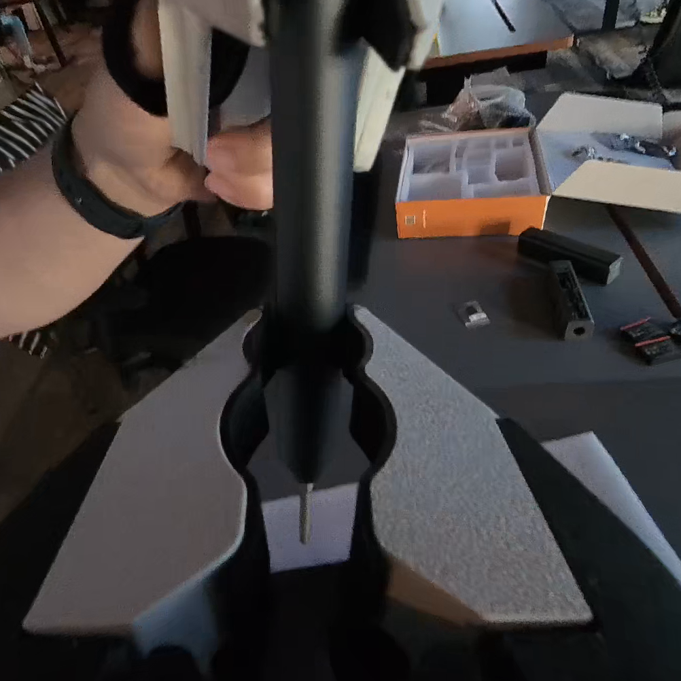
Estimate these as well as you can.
Need to know if the point at <309, 45> is further from the camera than the point at <16, 475>. True or false?
false
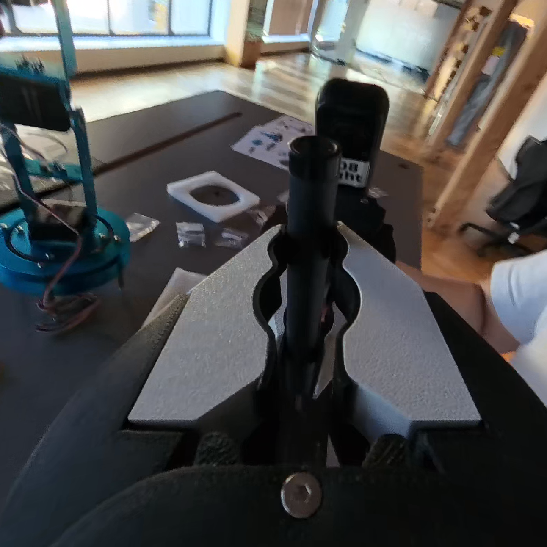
Need to know if the blue robot arm kit near <46, 203> is further from the camera than the point at <503, 93>. True or false?
false
